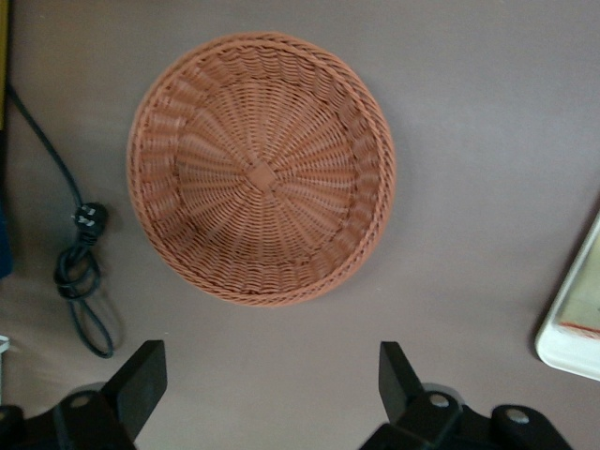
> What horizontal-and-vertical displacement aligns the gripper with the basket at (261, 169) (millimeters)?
34 mm to the left; 78 mm up.
